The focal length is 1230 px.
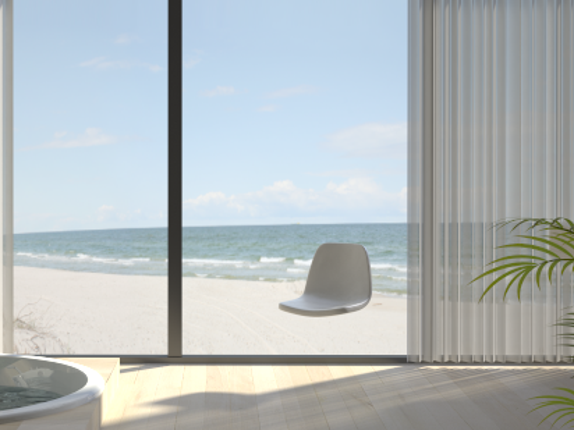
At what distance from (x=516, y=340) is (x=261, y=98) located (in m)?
10.6

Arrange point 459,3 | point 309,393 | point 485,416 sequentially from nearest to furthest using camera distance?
point 485,416
point 309,393
point 459,3

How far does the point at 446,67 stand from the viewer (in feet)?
21.5

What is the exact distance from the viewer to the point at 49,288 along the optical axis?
16.6m

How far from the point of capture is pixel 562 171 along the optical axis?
6639mm

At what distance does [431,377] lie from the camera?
20.8 ft

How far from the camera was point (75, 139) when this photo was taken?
54.3 ft

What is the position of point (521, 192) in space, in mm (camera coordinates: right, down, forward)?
(1238, -121, 6611)

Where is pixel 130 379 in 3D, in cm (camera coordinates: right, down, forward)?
(-79, 82, 620)

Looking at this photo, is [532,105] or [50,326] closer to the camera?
[532,105]

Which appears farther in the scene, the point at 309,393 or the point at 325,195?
the point at 325,195

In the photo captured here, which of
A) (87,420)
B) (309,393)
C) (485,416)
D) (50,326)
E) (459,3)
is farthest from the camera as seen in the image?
(50,326)

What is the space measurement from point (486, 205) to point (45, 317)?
1093 centimetres

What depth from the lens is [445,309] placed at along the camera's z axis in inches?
260

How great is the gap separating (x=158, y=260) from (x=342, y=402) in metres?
11.3

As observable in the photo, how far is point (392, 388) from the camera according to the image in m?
6.03

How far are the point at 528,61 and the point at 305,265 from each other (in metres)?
10.6

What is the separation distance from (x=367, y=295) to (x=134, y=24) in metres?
11.1

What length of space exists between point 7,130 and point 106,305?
1050cm

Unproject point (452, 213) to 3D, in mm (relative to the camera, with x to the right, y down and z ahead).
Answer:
(871, -10, 6607)

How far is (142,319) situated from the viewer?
16.9 meters

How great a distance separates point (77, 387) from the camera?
5.55m
